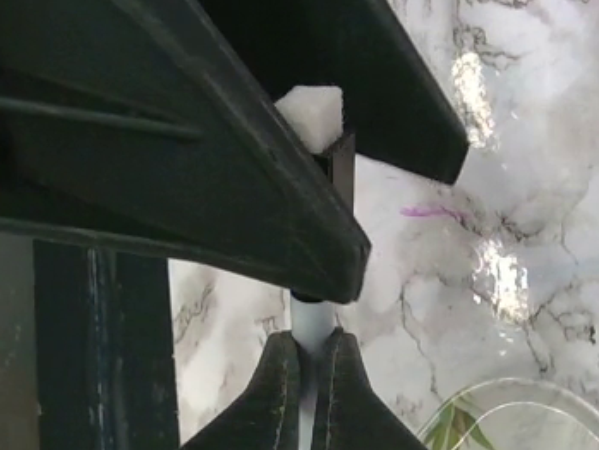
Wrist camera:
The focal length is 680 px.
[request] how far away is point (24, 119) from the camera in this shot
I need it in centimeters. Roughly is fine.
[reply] Approx. 12cm.
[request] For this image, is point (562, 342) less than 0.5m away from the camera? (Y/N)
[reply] Y.
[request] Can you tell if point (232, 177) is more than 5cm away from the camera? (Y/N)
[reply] Y.
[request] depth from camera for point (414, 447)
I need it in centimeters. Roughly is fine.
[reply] Approx. 8cm.
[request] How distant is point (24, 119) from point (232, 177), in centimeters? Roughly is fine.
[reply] Approx. 4cm.
